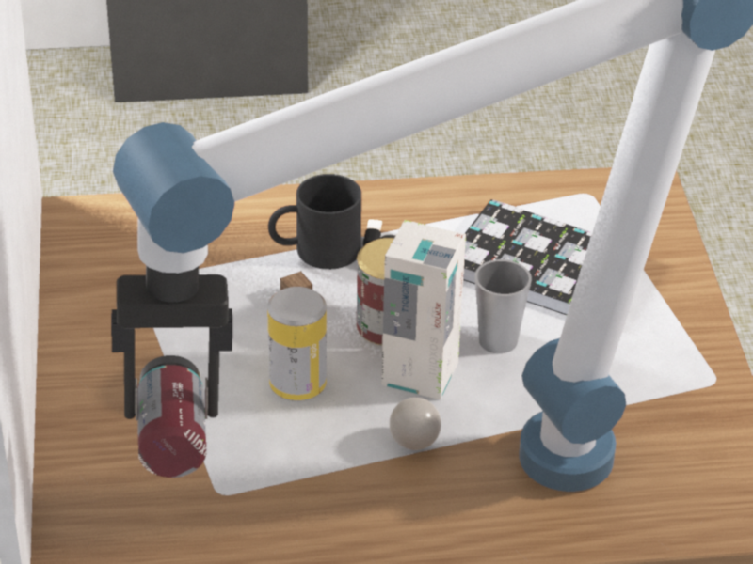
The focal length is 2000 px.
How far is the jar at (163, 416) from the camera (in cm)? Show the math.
Physical span ≈ 6.2 cm
Edges: (137, 417), (204, 415)
Apparent span = √((204 − 137)² + (417 − 415)²) = 67 px
Depth = focal length × physical span / apparent span = 2000 × 6.2 / 67 = 185.1 cm
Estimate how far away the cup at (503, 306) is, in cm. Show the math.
Physical span ≈ 11.0 cm
Edges: (503, 259), (503, 352)
Apparent span = 352 − 259 = 93 px
Depth = focal length × physical span / apparent span = 2000 × 11.0 / 93 = 236.6 cm
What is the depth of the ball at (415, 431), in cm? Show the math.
Physical span ≈ 5.7 cm
Edges: (415, 398), (415, 449)
Apparent span = 449 − 398 = 51 px
Depth = focal length × physical span / apparent span = 2000 × 5.7 / 51 = 223.5 cm
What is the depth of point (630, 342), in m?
2.37
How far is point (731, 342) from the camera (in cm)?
236.8
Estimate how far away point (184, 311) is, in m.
1.79
